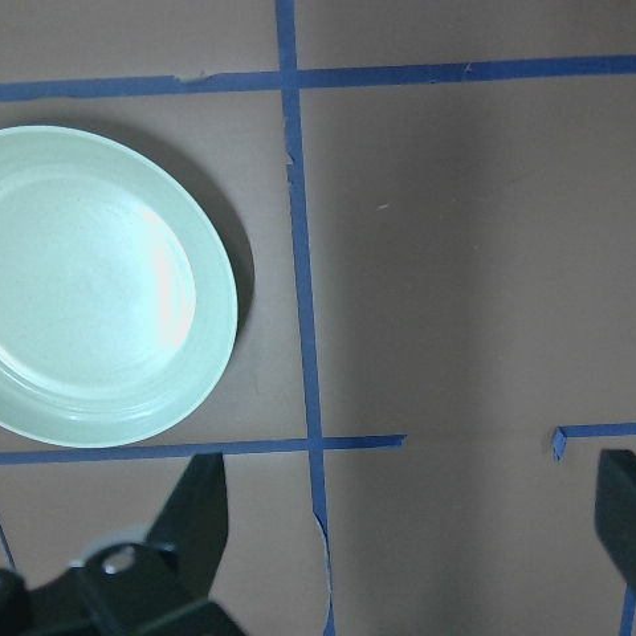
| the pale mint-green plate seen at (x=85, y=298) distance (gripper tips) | 29.4 centimeters |
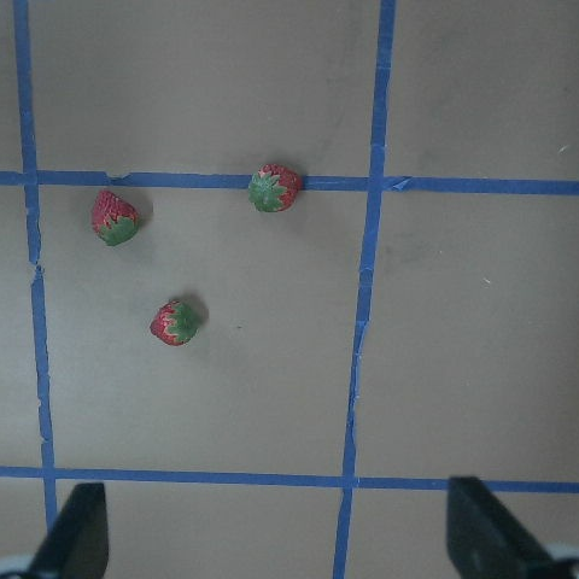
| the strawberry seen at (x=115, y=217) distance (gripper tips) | 25.3 centimeters |
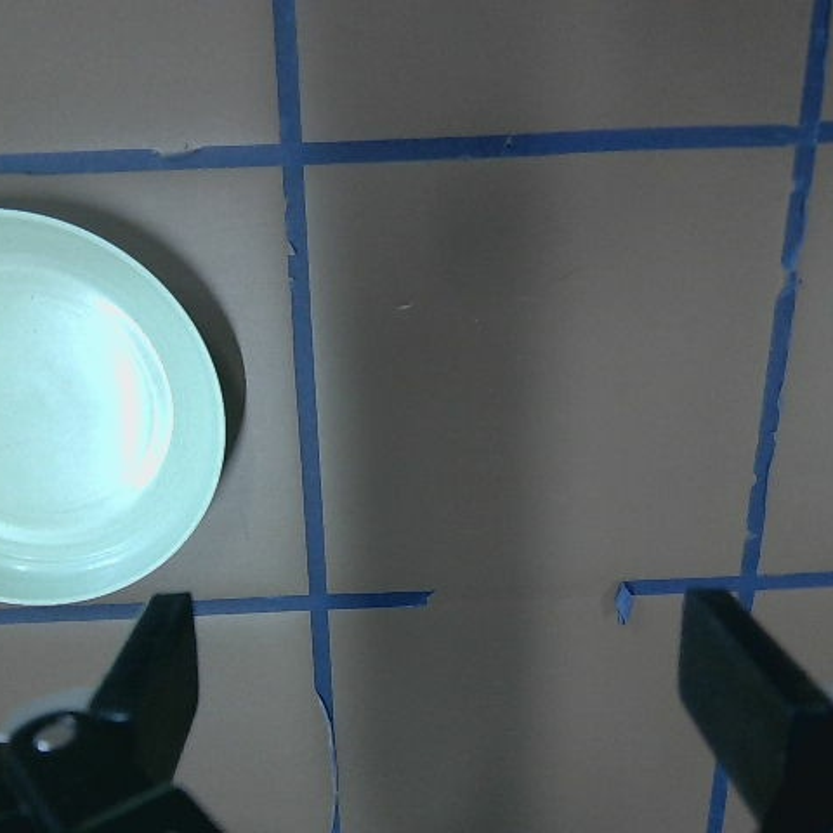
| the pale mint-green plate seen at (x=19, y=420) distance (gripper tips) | 31.4 centimeters |
